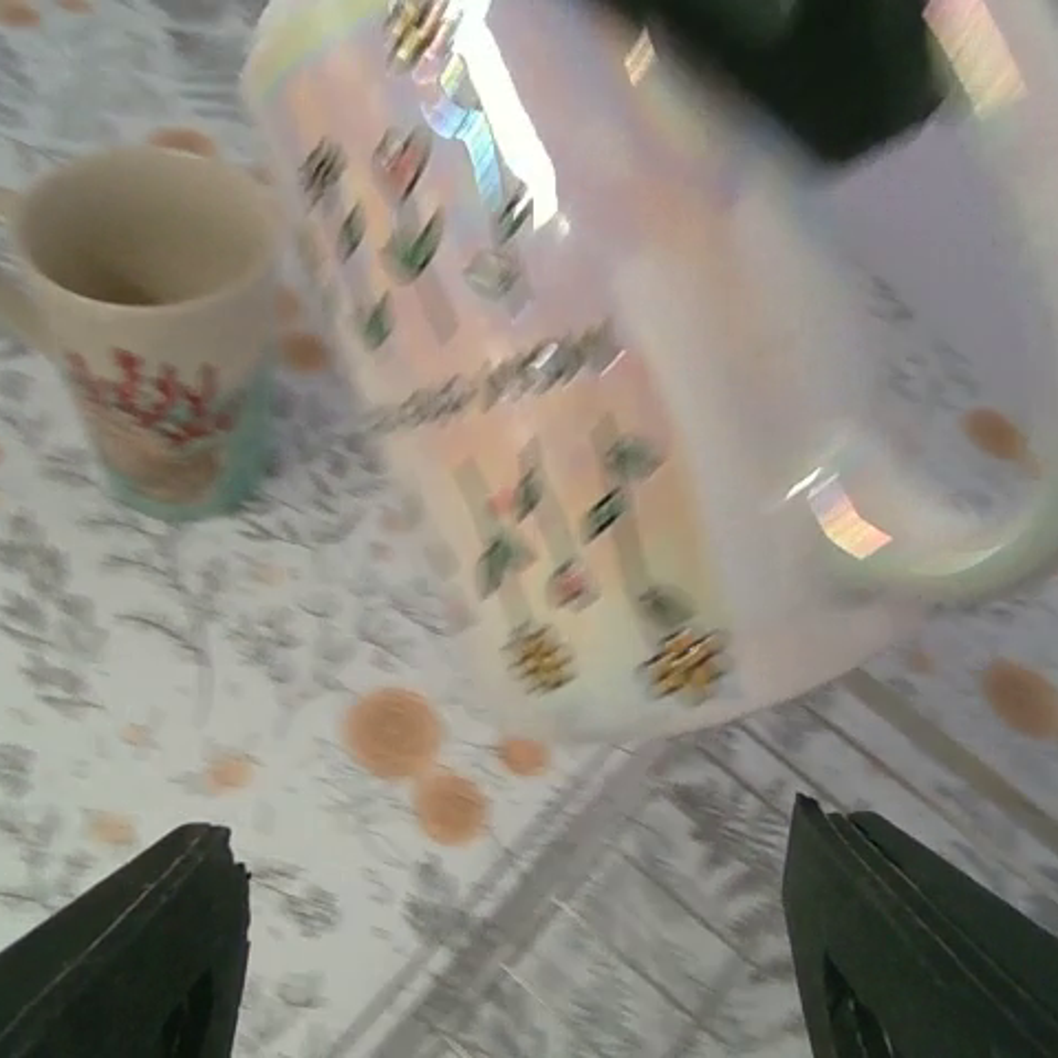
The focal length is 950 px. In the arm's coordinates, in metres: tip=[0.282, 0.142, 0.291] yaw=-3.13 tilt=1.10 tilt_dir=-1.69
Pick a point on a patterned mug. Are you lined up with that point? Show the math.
Patterned mug: pixel (618, 400)
Going straight down, the gripper lands: below the image
Gap right in the image ≈ 0.009 m
Gap up in the image ≈ 0.058 m
Image right, in the arm's axes = (cos(yaw), sin(yaw)) = (cos(-3.13), sin(-3.13)) = (-1.000, -0.012)
Image up, in the arm's axes = (-sin(yaw), cos(yaw)) = (0.012, -1.000)
Move = gap right · image right + gap up · image up = 0.009 · (-1.000, -0.012) + 0.058 · (0.012, -1.000) = (-0.008, -0.058) m
Goal = tip + move = (0.282, 0.142) + (-0.008, -0.058) = (0.274, 0.084) m
Distance to move = √((-0.008)² + (-0.058)²) = 0.059 m
Lined up (within 0.02 m)? 0.059 ≥ 0.02, so no
